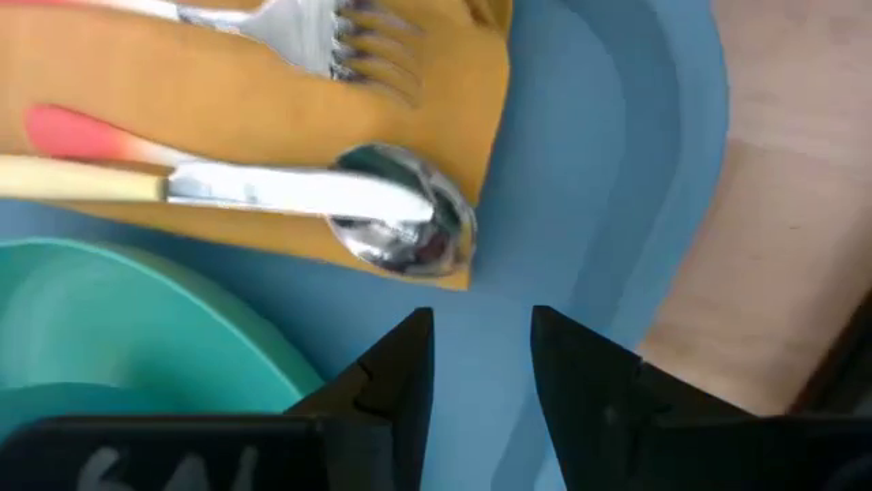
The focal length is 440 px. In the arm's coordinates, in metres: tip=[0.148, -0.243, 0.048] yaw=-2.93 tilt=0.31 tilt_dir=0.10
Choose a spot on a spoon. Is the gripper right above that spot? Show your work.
Spoon: at (413, 240)
Spot straight below the gripper: (509, 262)
Offset right in the picture ≈ -0.027 m
Offset up in the picture ≈ 0.011 m
Picture right, in the arm's axes = (cos(yaw), sin(yaw)) = (cos(-2.93), sin(-2.93)) = (-0.978, -0.210)
Picture up, in the arm's axes = (-sin(yaw), cos(yaw)) = (0.210, -0.978)
Move = offset right × picture right + offset up × picture up = -0.027 × (-0.978, -0.210) + 0.011 × (0.210, -0.978) = (0.029, -0.005) m
Target = tip + move = (0.148, -0.243) + (0.029, -0.005) = (0.177, -0.248) m
Distance to move = √(0.029² + (-0.005)²) = 0.029 m
Lined up (within 0.02 m)? 0.029 ≥ 0.02, so no
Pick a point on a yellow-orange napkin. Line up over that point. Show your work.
Yellow-orange napkin: at (185, 83)
Spot straight below the gripper: (509, 262)
Offset right in the picture ≈ -0.114 m
Offset up in the picture ≈ 0.058 m
Picture right, in the arm's axes = (cos(yaw), sin(yaw)) = (cos(-2.93), sin(-2.93)) = (-0.978, -0.210)
Picture up, in the arm's axes = (-sin(yaw), cos(yaw)) = (0.210, -0.978)
Move = offset right × picture right + offset up × picture up = -0.114 × (-0.978, -0.210) + 0.058 × (0.210, -0.978) = (0.124, -0.033) m
Target = tip + move = (0.148, -0.243) + (0.124, -0.033) = (0.272, -0.276) m
Distance to move = √(0.124² + (-0.033)²) = 0.128 m
Lined up before moving (within 0.02 m)? 0.128 ≥ 0.02, so no
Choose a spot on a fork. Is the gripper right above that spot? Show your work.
Fork: at (309, 32)
Spot straight below the gripper: (509, 262)
Offset right in the picture ≈ -0.060 m
Offset up in the picture ≈ 0.072 m
Picture right, in the arm's axes = (cos(yaw), sin(yaw)) = (cos(-2.93), sin(-2.93)) = (-0.978, -0.210)
Picture up, in the arm's axes = (-sin(yaw), cos(yaw)) = (0.210, -0.978)
Move = offset right × picture right + offset up × picture up = -0.060 × (-0.978, -0.210) + 0.072 × (0.210, -0.978) = (0.074, -0.058) m
Target = tip + move = (0.148, -0.243) + (0.074, -0.058) = (0.222, -0.301) m
Distance to move = √(0.074² + (-0.058)²) = 0.094 m
Lined up (within 0.02 m)? 0.094 ≥ 0.02, so no
